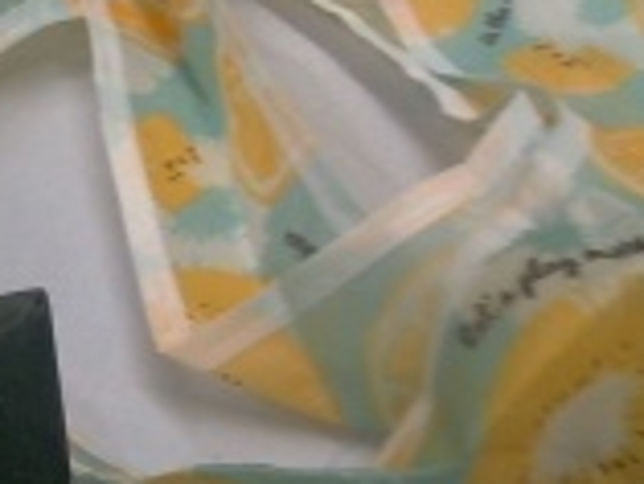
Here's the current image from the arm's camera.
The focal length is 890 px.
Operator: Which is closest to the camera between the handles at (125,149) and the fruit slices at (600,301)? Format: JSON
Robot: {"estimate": "fruit slices"}
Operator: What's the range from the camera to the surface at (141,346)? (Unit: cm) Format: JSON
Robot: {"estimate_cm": 18.5}
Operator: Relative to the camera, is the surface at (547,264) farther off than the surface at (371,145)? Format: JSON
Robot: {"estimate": false}
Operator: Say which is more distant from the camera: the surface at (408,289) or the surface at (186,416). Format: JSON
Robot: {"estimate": "surface at (186,416)"}
